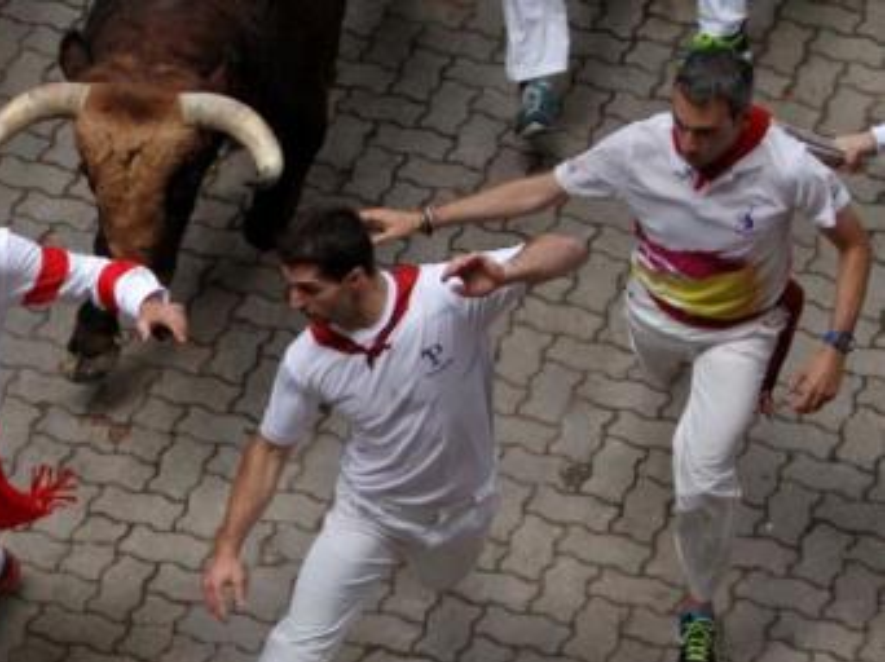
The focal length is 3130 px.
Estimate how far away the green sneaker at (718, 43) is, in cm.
1249.6
